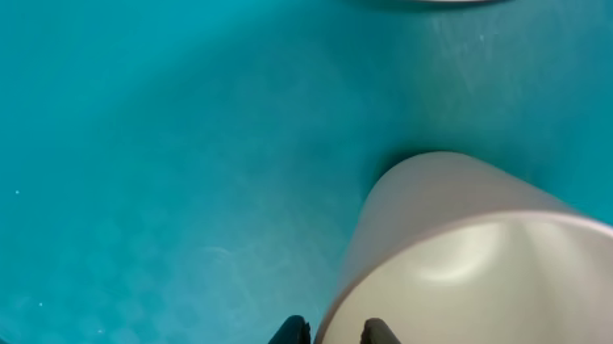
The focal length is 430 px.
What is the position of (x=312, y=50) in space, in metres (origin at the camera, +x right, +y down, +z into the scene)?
(0.002, -0.044, 0.157)

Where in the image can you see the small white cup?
[495, 292]

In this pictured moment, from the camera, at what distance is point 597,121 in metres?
0.146

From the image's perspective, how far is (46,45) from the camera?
17.4 cm

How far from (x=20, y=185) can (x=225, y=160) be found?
9.6 cm

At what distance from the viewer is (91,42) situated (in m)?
0.171

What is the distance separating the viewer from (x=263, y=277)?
186 mm

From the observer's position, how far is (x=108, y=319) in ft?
0.678

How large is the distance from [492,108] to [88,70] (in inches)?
6.13

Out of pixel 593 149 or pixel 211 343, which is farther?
pixel 211 343

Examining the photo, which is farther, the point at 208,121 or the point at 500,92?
the point at 208,121

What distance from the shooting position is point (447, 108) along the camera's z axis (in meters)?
0.154

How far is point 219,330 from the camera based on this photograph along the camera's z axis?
19.8 cm

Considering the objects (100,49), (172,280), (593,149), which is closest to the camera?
(593,149)

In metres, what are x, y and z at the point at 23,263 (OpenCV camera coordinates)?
(-0.132, 0.043, 0.206)

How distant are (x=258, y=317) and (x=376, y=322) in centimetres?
11.6

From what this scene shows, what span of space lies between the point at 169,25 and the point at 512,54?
12.5cm

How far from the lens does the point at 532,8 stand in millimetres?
140
